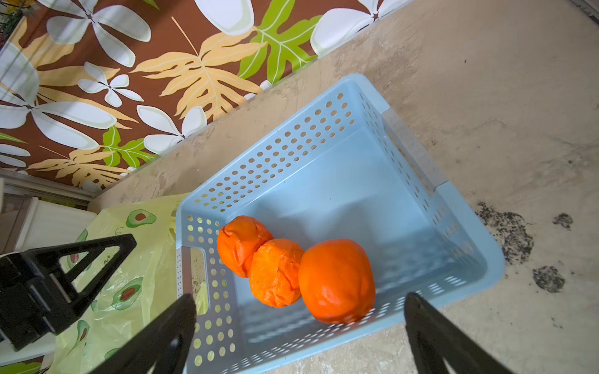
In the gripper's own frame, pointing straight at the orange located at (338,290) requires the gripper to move down.
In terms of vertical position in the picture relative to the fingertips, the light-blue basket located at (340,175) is further up.
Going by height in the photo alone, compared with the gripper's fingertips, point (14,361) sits lower.
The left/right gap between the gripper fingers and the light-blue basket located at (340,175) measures 55 millimeters right.
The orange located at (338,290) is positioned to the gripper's right.
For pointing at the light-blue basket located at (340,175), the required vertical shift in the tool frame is down.
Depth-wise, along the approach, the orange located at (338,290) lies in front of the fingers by 61 millimeters.
